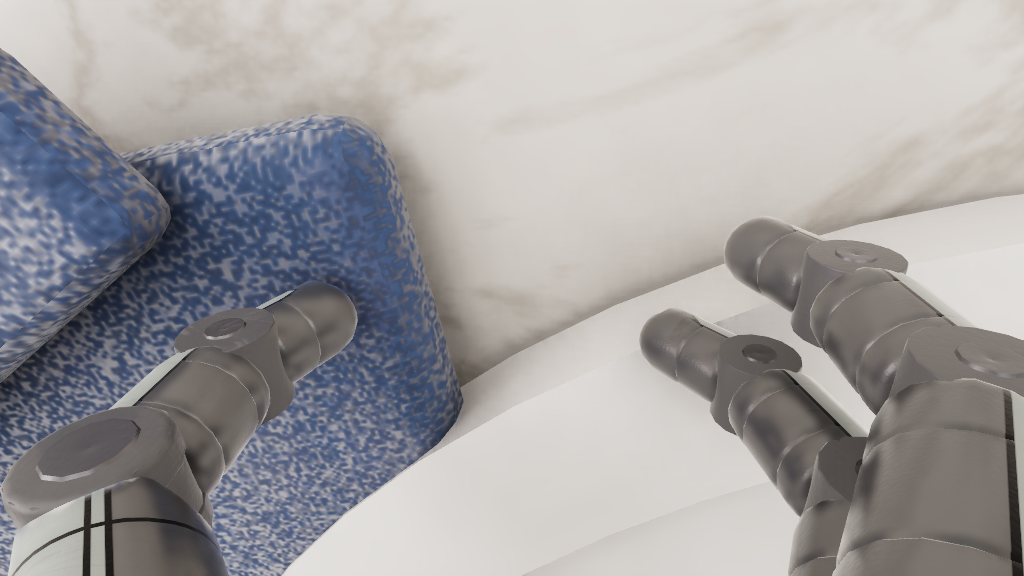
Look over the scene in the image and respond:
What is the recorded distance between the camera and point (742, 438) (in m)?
0.105

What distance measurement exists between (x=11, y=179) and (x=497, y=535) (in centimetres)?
14.3

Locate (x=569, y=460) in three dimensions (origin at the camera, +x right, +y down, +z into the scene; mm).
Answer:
(16, 49, 151)

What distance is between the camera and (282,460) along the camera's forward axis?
162 mm

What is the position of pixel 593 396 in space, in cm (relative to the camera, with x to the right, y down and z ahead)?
(2.2, 2.9, 14.5)

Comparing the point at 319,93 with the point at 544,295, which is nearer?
the point at 319,93

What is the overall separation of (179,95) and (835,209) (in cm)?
18.3

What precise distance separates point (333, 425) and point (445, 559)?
0.184 feet

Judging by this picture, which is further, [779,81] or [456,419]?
[456,419]

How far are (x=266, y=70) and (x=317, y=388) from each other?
0.085 m

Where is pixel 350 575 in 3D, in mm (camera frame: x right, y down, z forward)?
(-54, 96, 179)

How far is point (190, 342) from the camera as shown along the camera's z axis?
0.335ft

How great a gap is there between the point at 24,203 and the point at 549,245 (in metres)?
0.119

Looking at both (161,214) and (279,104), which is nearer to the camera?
(161,214)

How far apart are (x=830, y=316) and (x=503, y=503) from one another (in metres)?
0.106

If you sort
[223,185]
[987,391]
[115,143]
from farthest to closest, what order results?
[115,143]
[223,185]
[987,391]

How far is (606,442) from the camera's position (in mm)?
147

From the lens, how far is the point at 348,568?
17.8 cm

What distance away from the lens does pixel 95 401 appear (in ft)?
0.498

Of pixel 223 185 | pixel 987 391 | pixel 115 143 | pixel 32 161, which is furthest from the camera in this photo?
pixel 115 143

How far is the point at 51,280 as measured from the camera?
0.357 feet

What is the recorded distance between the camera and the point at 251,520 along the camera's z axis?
0.575ft

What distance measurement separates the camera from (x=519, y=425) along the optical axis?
0.151m
